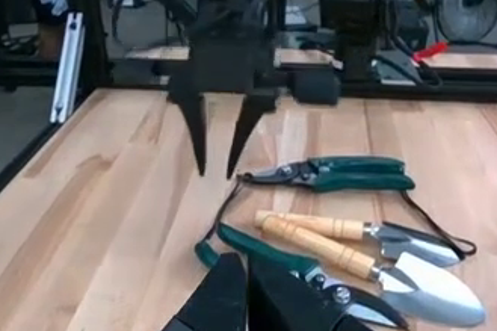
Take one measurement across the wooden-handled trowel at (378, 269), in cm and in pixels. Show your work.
Real size ~ 17.5 cm
Edge pixels: (266, 216), (484, 320)
Size in pixels = sqrt((484 - 266)**2 + (320 - 216)**2) = 242 px
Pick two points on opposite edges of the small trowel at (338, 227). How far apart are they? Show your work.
Real size ~ 15.2 cm
Edge pixels: (273, 211), (459, 258)
Size in pixels = sqrt((459 - 273)**2 + (258 - 211)**2) = 192 px
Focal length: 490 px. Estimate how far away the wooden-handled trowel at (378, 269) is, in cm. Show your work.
Depth = focal length * real size / size in pixels = 490 * 17.5 / 242 = 35.4 cm
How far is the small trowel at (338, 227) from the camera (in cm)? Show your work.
Depth = focal length * real size / size in pixels = 490 * 15.2 / 192 = 38.8 cm
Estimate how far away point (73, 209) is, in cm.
46.8
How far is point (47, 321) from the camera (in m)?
0.356
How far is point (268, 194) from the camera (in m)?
0.477
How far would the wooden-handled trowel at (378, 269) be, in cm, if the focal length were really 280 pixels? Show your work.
Depth = focal length * real size / size in pixels = 280 * 17.5 / 242 = 20.2 cm
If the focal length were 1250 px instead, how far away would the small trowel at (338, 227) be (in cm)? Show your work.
Depth = focal length * real size / size in pixels = 1250 * 15.2 / 192 = 99.0 cm
